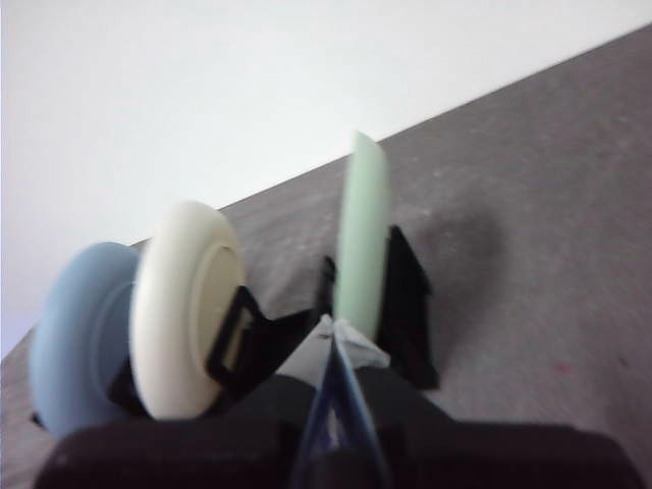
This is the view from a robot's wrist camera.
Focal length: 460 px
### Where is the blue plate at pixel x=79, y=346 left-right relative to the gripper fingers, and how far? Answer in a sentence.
I need to move sideways to line up with the blue plate, and the move is 0.219 m left.

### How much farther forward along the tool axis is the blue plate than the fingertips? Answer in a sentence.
Counting only the direction the gripper points, the blue plate is ahead of the jaw tips by 0.224 m.

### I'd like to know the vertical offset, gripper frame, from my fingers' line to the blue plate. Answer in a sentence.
Looking through the wrist camera, the vertical separation between the gripper's forward line and the blue plate is 0.155 m down.

